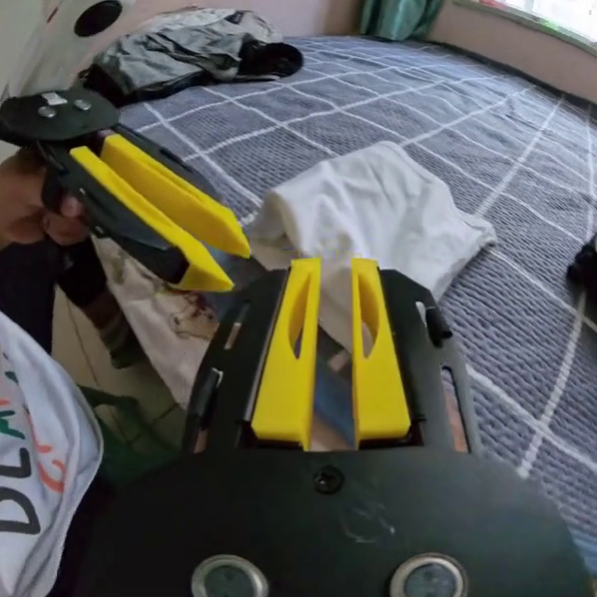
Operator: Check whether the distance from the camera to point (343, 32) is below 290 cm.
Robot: Yes
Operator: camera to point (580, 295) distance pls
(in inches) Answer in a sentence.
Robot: From where the picture was taken, point (580, 295) is about 8.3 in away.
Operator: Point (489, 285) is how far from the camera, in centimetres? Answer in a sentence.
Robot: Point (489, 285) appears at a camera distance of 22.7 cm.
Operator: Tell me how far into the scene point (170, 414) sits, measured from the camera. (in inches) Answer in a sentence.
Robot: Seen from the camera, point (170, 414) lies at a depth of 23.3 in.
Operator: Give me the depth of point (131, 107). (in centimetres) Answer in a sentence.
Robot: In camera coordinates, point (131, 107) has a depth of 45.9 cm.
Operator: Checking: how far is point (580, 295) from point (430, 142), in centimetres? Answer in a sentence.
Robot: The distance separating point (580, 295) and point (430, 142) is roughly 33.5 cm.
